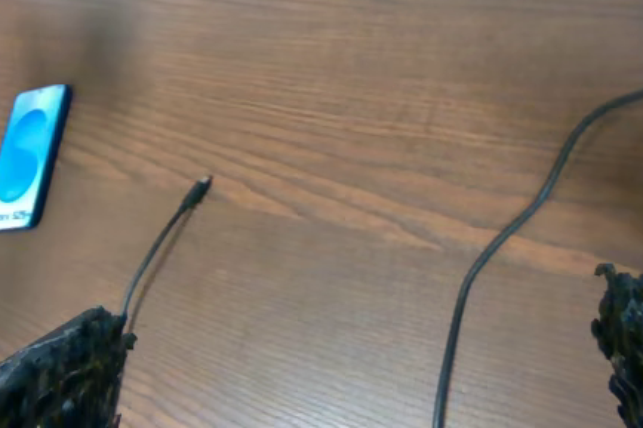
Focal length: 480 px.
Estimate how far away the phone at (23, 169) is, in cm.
49.0
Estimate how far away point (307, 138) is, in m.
0.387
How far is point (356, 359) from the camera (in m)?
0.314
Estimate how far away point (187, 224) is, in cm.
39.5
